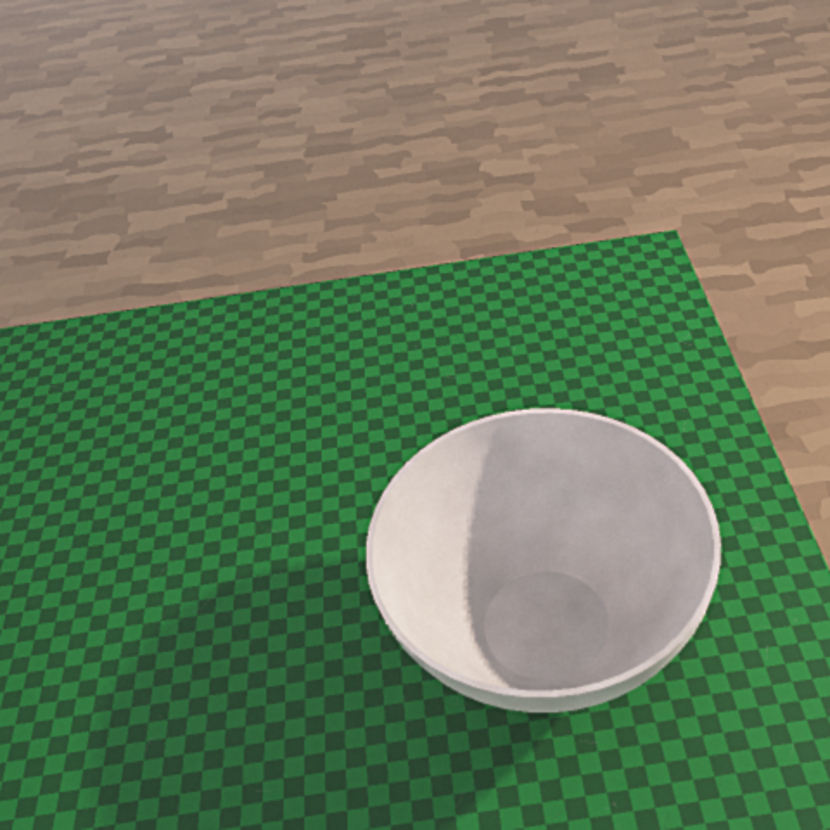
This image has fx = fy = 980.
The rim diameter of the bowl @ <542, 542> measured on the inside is 6.3 in.
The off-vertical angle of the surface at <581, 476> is 30 deg.
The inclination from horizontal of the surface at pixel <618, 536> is 51 deg.
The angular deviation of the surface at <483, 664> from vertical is 45 deg.
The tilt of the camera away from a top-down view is 45 deg.
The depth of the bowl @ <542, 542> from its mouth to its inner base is 3.1 in.
